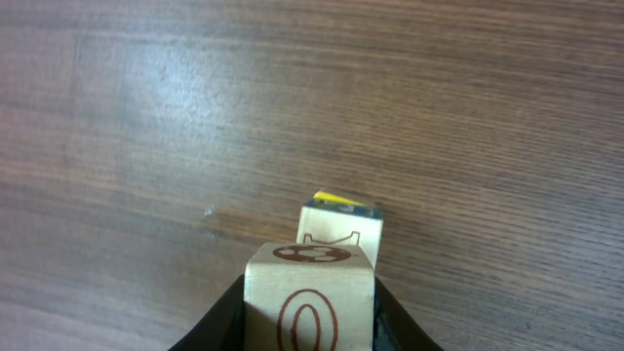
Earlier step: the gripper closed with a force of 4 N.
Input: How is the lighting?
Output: The light is fairly soft, with a pale sheen on the upper left of the surface.
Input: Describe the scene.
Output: A pale block with reddish-brown markings is at the bottom of the view, between the dark fingers of a gripper. Another pale block, with a dark edge and a bit of yellow, is just beyond it. The background is a brown wood-grain surface.
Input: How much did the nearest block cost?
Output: Can't tell from a photo.
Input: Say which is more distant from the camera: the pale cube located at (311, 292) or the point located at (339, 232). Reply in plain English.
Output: Comparing the point located at (339, 232) and the pale cube located at (311, 292), the more distant object is the point located at (339, 232).
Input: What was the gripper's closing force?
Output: The gripper closed with a force of 4 N.
